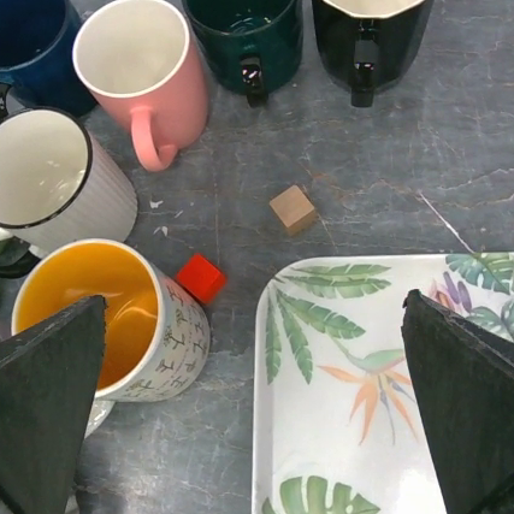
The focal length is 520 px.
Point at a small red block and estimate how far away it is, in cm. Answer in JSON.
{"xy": [202, 281], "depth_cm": 37.6}
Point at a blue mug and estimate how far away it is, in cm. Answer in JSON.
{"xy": [22, 17], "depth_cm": 42.7}
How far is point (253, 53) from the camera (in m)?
0.37
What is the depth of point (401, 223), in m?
0.40
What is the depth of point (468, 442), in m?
0.10
